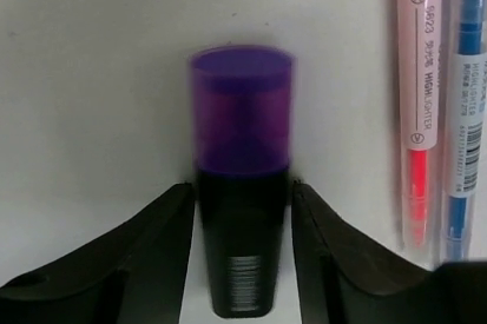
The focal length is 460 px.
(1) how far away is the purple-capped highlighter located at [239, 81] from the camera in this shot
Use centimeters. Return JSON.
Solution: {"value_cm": 11.2}
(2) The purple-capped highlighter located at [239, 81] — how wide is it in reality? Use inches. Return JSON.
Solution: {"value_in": 1.1}
